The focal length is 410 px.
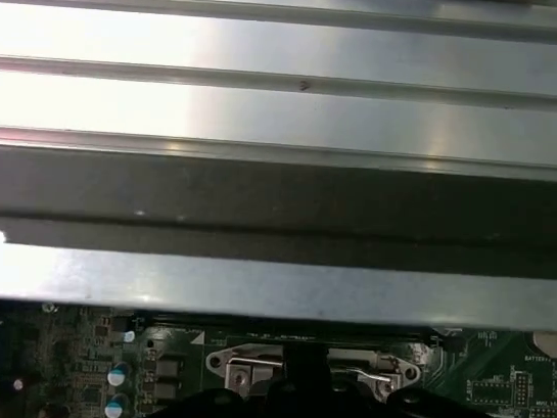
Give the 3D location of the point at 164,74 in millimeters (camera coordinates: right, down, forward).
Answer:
(-65, -77, 229)

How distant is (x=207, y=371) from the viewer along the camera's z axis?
194mm

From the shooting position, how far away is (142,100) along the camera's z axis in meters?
0.23

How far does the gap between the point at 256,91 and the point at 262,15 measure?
0.05 meters

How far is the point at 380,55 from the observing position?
23.0 cm

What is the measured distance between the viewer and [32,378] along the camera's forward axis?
192 millimetres

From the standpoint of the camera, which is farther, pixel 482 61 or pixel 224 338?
pixel 482 61

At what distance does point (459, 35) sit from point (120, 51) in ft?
0.64

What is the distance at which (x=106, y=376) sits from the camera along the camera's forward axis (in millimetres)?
194

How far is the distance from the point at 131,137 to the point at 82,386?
12.9 centimetres

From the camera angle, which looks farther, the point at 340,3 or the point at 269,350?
the point at 340,3

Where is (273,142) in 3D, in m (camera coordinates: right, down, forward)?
(-0.003, -0.037, 0.225)

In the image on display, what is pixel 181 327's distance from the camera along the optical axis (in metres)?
0.20

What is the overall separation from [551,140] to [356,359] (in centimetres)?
16.3

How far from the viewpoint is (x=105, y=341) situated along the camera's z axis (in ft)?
0.64

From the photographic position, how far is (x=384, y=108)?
0.23 m

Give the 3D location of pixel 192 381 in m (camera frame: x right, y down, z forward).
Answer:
(-0.041, 0.083, 0.194)

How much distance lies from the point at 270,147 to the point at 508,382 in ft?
0.56

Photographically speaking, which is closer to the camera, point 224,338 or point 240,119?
point 224,338

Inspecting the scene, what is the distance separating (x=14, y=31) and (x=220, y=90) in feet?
0.39

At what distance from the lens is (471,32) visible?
0.23 m
